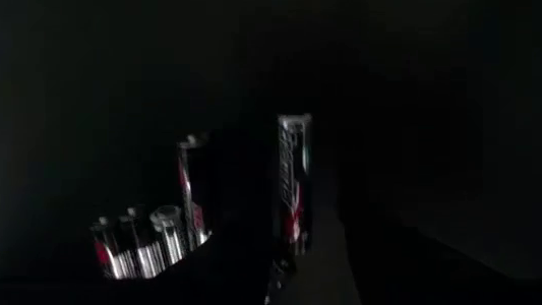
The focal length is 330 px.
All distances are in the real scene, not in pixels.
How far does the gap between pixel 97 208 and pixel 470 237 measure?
13.0cm

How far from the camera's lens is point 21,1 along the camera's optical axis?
0.095 metres

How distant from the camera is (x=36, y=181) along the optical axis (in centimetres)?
11.1

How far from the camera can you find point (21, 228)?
0.383ft

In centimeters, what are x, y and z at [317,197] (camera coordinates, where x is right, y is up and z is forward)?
(1.6, -1.5, 11.0)

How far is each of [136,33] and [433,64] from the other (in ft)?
0.290

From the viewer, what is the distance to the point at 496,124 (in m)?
0.102

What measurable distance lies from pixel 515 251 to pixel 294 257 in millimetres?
80

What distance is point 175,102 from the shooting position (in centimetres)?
10.2

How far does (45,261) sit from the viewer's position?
121 millimetres

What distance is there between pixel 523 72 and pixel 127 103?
0.121m

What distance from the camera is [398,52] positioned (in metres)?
0.096

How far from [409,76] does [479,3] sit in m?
0.027

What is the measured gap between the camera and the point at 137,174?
10.9 centimetres

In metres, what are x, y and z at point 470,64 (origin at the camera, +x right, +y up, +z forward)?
(0.059, 0.026, 0.097)

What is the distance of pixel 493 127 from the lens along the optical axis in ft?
0.335

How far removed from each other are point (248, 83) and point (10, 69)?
7.3cm

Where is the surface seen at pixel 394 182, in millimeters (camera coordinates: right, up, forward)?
(40, -10, 108)
